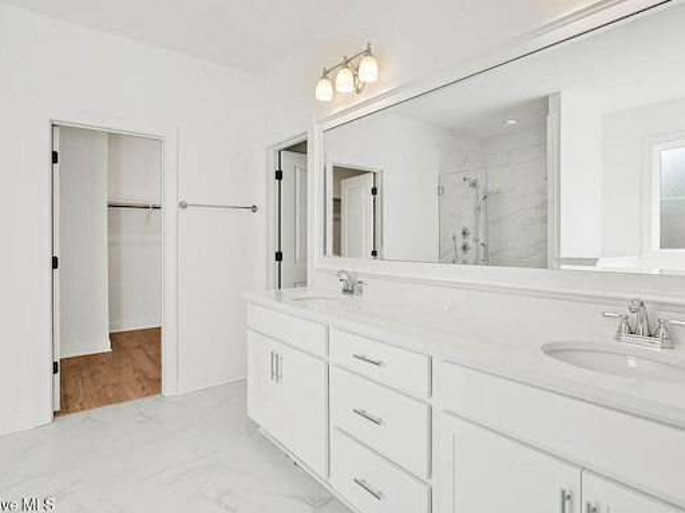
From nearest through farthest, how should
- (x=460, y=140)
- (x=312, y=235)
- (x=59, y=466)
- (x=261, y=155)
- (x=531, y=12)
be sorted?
(x=531, y=12), (x=460, y=140), (x=59, y=466), (x=312, y=235), (x=261, y=155)

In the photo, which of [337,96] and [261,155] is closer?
[337,96]

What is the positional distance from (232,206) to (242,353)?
4.23ft

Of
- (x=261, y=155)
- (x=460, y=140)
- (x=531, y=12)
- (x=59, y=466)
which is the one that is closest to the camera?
(x=531, y=12)

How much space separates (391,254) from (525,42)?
1184 millimetres

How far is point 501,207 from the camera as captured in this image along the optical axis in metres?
1.68

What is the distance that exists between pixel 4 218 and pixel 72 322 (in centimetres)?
190

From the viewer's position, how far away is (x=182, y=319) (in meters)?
3.23

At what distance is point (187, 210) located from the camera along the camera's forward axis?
323 centimetres

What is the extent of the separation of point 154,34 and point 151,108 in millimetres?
520

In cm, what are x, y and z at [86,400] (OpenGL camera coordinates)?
(-190, -106, -308)

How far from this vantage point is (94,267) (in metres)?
4.24

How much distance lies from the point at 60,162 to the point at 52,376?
7.46ft

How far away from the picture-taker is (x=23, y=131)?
2602 mm

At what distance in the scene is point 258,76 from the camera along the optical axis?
3.54 meters

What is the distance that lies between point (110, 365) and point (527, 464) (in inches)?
154

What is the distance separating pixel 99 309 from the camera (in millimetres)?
4273

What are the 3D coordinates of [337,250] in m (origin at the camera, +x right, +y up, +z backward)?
(-0.03, 0.04, -2.67)

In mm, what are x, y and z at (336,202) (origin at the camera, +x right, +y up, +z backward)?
(-36, 363, -2638)

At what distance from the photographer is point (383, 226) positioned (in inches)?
89.3

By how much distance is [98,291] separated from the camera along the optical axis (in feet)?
14.0

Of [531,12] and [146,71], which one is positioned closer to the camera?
[531,12]

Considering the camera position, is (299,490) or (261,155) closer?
(299,490)
